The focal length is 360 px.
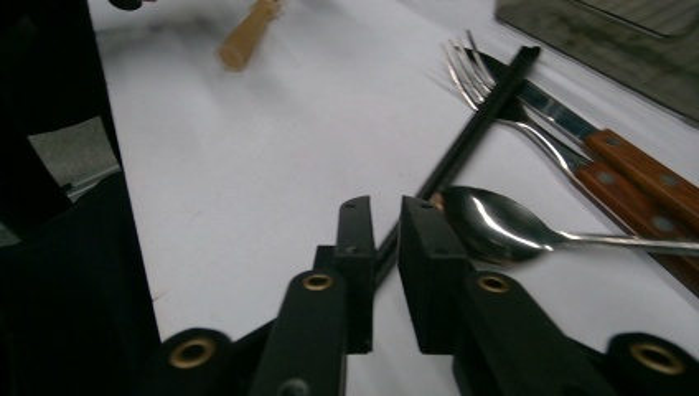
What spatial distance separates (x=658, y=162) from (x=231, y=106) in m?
0.230

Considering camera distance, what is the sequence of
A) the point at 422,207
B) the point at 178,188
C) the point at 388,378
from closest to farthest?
the point at 422,207 < the point at 388,378 < the point at 178,188

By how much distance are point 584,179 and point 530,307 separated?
0.120 meters

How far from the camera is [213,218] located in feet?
0.601

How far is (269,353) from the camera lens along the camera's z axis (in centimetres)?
5.4

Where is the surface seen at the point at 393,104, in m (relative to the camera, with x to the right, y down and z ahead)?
(0.027, -0.056, 0.213)

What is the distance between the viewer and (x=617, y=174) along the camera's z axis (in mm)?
157

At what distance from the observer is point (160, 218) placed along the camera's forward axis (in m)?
0.188

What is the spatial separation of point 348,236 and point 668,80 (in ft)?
0.621

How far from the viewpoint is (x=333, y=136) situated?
0.673 feet

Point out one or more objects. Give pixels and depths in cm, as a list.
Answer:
- fork (464,65): 22.5 cm
- spoon (495,223): 14.9 cm
- wooden-handled knife (633,162): 15.4 cm

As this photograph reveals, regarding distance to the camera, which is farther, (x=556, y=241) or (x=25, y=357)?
(x=25, y=357)

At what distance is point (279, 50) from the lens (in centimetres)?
26.6

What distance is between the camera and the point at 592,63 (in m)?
0.201

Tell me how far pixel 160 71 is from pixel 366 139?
184 mm

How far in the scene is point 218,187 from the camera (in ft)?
0.641

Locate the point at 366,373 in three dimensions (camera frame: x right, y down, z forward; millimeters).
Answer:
(7, 64, 131)
